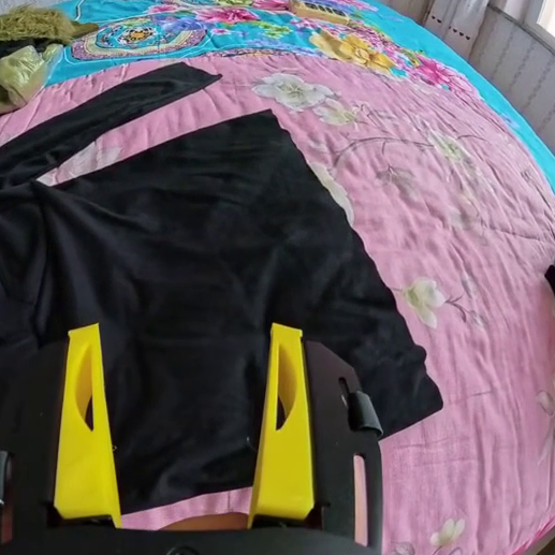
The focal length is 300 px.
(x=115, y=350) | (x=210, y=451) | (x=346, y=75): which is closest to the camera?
(x=210, y=451)

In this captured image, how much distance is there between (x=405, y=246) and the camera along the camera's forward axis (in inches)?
16.69

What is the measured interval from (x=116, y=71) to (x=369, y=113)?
556 mm

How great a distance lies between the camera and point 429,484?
27.3cm

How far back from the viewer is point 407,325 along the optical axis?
350mm

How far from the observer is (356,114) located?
1.844 feet

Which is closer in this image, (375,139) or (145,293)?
(145,293)

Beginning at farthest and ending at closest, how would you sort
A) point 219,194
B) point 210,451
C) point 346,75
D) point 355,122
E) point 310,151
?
1. point 346,75
2. point 355,122
3. point 310,151
4. point 219,194
5. point 210,451

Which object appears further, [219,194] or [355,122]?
[355,122]

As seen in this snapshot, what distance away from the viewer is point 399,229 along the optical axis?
0.439 metres

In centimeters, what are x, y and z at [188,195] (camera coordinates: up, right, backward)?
(11.3, -11.6, -39.0)

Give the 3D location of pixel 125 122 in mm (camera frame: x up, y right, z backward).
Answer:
(281, -244, -445)

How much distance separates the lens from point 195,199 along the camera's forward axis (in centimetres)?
39.0

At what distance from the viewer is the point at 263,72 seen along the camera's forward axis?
1.961 feet

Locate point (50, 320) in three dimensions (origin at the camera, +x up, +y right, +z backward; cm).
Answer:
(-4.1, -24.6, -26.1)

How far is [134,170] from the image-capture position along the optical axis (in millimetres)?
397

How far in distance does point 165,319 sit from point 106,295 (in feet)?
0.247

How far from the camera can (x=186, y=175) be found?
16.02 inches

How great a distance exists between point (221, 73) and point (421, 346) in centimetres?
62.9

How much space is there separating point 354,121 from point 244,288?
0.417 m

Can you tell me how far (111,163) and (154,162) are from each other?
0.075 meters

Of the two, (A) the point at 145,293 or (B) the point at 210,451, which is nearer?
(B) the point at 210,451

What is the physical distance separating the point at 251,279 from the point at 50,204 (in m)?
0.275
